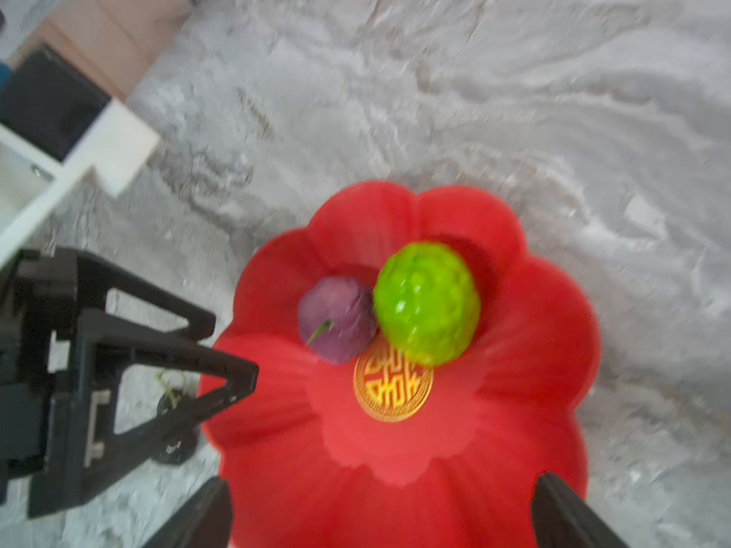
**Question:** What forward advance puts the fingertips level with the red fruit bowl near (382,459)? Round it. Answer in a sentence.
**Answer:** Moving straight along its axis, the tool tip reaches the level of the red fruit bowl near (382,459) after 5 in.

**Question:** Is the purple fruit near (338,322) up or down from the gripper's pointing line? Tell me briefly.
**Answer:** Go down.

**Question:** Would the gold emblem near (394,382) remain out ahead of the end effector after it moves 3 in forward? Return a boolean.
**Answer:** true

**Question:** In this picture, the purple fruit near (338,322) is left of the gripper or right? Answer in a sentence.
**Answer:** Horizontally, the purple fruit near (338,322) is offset from the gripper to the left.

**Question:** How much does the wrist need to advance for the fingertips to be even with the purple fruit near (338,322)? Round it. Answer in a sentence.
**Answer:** Measured along the approach axis, the fingertips are short of the purple fruit near (338,322) by 6 in.

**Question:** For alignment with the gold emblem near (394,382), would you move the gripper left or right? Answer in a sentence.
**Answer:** Compared with the jaws, the gold emblem near (394,382) is off to the right.

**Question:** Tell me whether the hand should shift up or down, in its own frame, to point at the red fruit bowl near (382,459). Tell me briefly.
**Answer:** You'd move down.

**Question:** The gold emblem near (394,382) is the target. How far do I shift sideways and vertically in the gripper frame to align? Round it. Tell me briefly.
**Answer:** You'd move 1 in right and 4 in down.

